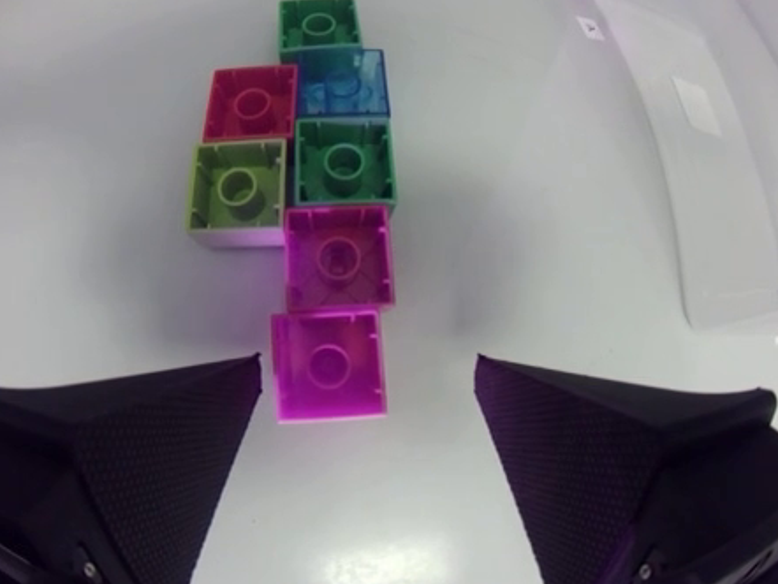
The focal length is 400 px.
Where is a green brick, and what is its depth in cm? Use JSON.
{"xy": [344, 148], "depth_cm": 12.7}
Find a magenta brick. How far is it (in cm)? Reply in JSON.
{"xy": [328, 342], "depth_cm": 11.5}
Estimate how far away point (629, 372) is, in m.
0.143
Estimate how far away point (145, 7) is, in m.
0.159
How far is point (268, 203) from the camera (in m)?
0.125
